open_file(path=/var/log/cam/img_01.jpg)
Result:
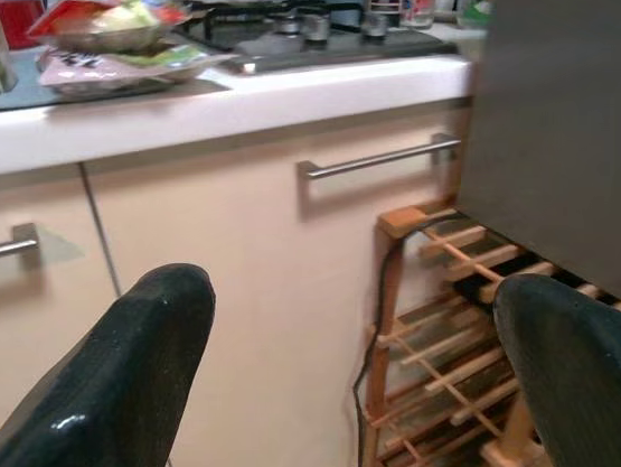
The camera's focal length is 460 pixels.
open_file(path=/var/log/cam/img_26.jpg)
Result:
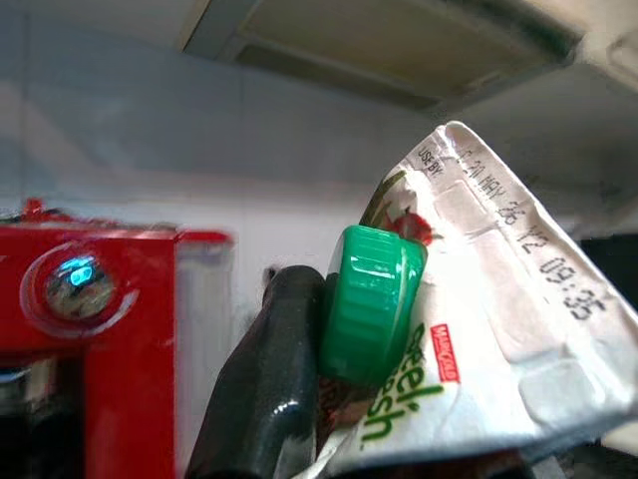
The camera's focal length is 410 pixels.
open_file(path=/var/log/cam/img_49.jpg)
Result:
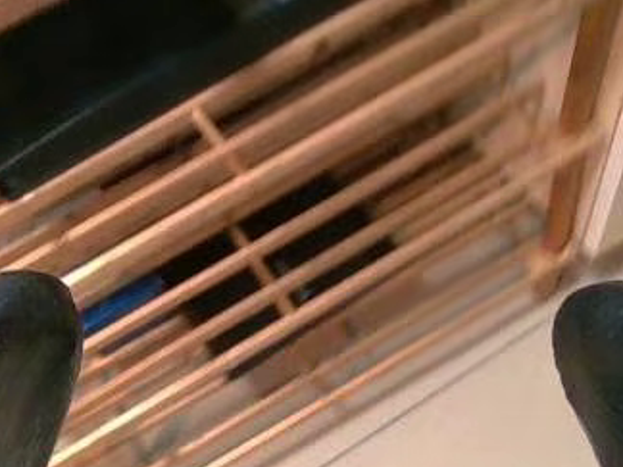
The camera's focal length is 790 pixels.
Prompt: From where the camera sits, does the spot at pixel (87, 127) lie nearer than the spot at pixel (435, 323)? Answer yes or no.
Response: yes

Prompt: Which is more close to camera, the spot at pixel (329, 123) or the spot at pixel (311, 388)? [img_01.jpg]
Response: the spot at pixel (329, 123)

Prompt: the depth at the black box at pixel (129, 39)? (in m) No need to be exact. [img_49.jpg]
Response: about 0.47 m

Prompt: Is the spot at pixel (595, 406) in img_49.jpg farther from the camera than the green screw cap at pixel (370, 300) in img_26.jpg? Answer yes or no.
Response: yes

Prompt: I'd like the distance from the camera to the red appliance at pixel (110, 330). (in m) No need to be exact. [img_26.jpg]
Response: about 0.33 m

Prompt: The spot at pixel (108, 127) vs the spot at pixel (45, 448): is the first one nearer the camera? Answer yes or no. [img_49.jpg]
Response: no

